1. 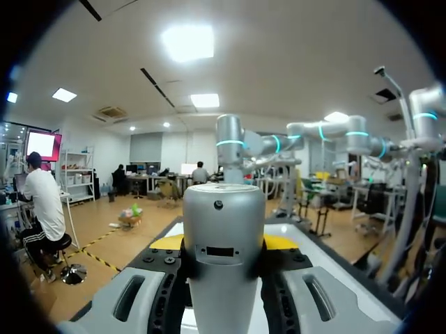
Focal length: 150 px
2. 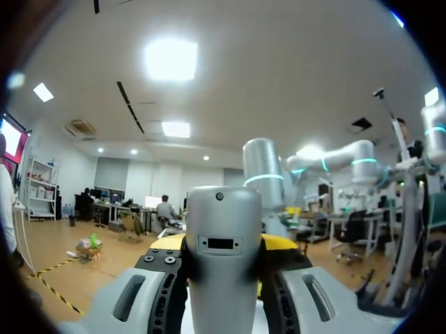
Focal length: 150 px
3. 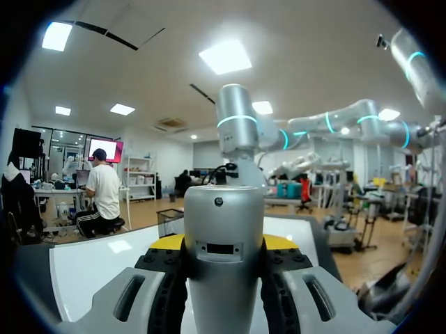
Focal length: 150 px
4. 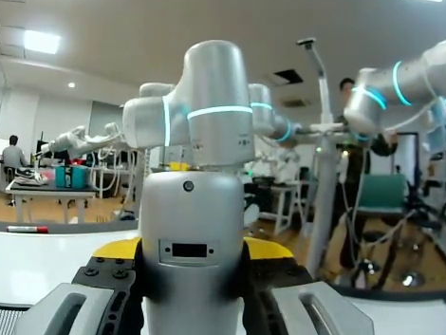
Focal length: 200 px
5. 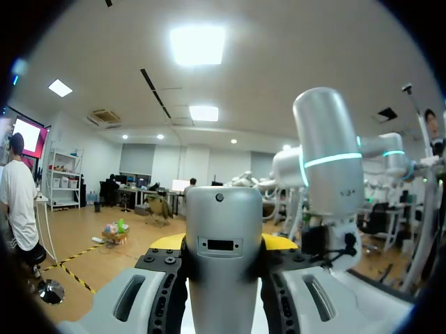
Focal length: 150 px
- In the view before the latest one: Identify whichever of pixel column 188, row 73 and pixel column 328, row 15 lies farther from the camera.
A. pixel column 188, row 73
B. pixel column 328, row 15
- B
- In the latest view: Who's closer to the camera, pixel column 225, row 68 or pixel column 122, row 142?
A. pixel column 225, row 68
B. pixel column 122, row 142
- A
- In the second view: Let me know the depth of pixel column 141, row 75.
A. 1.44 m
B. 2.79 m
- A
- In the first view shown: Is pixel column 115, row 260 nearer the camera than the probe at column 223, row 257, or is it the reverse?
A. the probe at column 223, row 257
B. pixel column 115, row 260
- A
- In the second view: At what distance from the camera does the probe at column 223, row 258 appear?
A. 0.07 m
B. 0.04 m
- A
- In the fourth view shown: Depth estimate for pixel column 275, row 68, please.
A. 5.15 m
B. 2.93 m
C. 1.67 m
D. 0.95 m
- B
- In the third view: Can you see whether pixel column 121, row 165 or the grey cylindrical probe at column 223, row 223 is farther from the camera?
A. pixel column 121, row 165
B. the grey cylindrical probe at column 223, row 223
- A
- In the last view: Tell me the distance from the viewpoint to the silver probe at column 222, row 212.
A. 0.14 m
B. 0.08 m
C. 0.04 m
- B
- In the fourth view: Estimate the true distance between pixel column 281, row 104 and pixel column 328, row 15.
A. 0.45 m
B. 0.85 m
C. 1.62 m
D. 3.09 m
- D
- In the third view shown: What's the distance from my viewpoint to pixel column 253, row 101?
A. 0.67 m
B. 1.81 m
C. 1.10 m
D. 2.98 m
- D
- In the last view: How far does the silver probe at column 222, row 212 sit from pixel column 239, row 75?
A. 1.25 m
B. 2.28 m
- B
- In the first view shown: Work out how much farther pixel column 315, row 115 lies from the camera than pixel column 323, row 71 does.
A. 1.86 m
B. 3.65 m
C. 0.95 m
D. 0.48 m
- A
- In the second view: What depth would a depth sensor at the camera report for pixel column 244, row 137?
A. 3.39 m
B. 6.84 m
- A
